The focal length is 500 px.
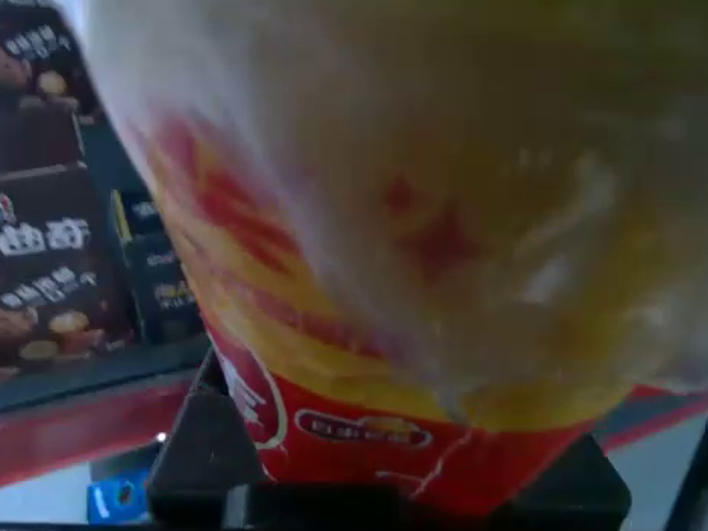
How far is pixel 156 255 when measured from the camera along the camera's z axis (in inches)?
9.78

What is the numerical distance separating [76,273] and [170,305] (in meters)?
0.057

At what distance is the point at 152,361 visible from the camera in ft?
1.012

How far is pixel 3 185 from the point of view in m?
0.186

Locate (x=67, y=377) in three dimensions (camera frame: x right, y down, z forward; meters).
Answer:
(-0.173, 0.068, 0.290)

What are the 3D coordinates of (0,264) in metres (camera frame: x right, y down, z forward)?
(-0.156, 0.000, 0.211)

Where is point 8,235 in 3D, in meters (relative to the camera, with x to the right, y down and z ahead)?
(-0.146, -0.013, 0.202)

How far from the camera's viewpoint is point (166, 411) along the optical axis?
1.041ft

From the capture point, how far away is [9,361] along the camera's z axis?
267 millimetres

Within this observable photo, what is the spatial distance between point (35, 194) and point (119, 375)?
143 mm

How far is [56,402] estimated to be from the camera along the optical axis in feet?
0.936

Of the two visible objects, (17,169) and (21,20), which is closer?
(17,169)

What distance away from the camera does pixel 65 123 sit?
0.665ft

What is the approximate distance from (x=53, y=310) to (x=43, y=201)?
78mm

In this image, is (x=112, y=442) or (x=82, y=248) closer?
(x=82, y=248)

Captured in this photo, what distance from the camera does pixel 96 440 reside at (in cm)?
30.8

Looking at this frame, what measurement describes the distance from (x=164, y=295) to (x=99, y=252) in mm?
48

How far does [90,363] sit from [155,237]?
115 mm

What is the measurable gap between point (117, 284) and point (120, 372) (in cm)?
7.2

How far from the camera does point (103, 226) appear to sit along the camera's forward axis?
0.739 feet
